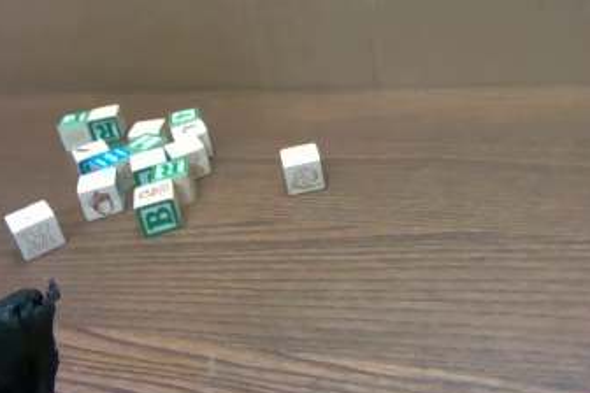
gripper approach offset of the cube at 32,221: 28.5 cm
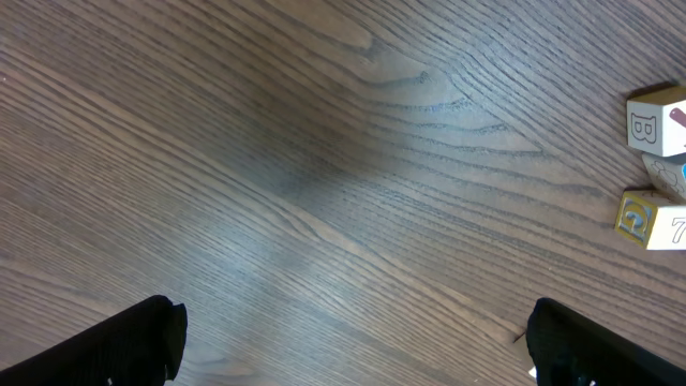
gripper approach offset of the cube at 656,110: 12.3 cm
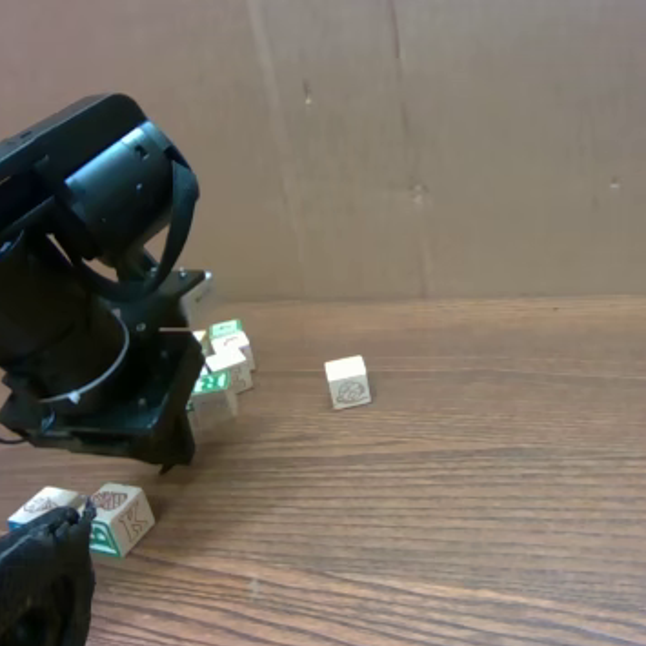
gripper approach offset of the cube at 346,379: 33.0 cm
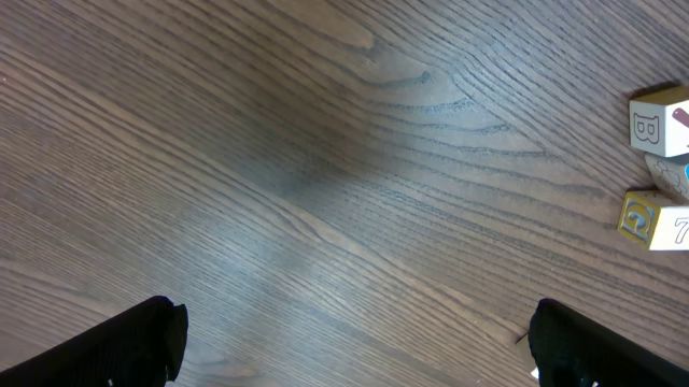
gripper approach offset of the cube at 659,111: 12.4 cm
